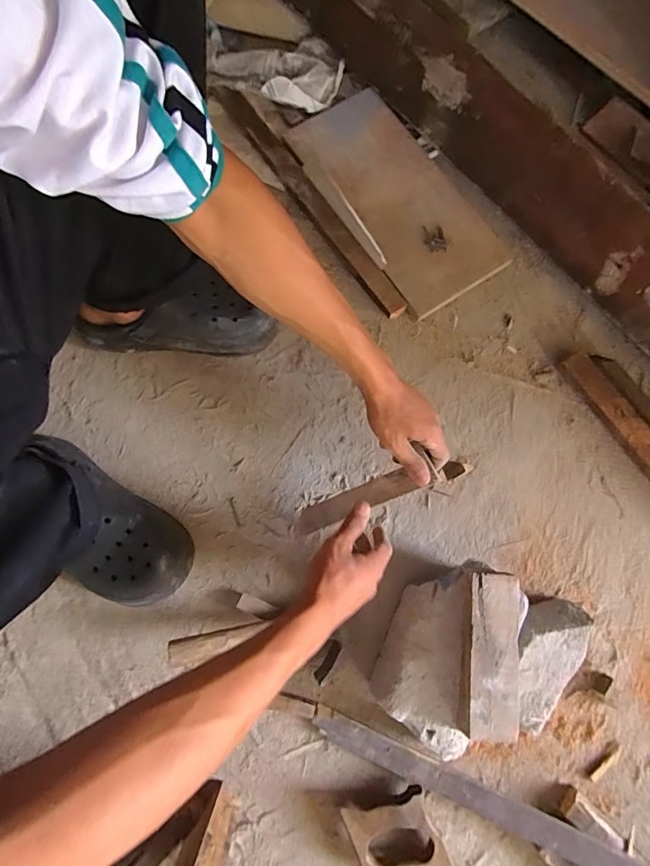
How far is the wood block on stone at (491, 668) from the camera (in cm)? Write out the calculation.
Edge pixels: (494, 573), (493, 744)
Actual size: about 18.7 cm
Size in pixels = sqrt((494 - 493)^2 + (744 - 573)^2) = 171 px
Focal length: about 430 px
Depth = focal length * actual size / size in pixels = 430 * 18.7 / 171 = 47.0 cm
